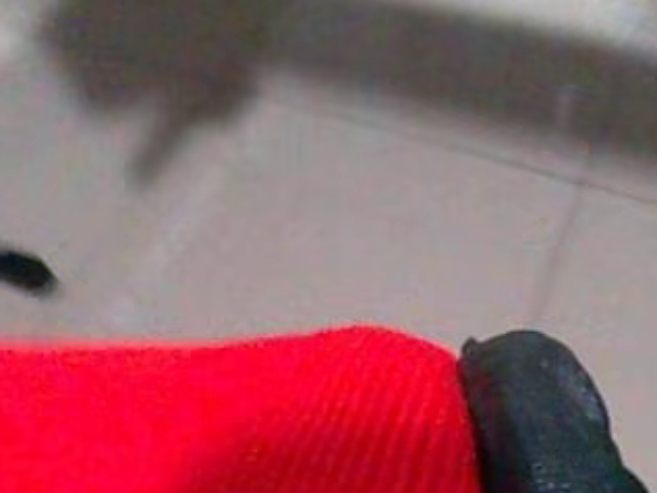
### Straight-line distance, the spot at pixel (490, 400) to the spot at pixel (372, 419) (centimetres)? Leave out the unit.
1.0

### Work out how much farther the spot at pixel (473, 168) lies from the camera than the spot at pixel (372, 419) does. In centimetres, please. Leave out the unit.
98.2

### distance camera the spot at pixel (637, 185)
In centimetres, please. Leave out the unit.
101.6

